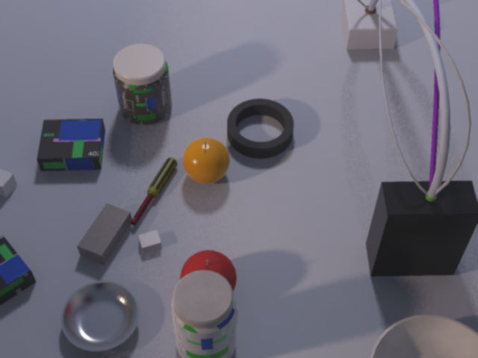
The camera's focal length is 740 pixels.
camera to the jar @ <204, 315> distance pls
Measure in mm. Number only.
816

How far is the box @ <71, 145> away from the screwdriver @ <156, 186>? Measure in mm. Number only.
146

If you measured straight from the block @ <150, 241> to the jar @ <204, 315> with a ruler, what would you get? Measure in mm. Number only.
217

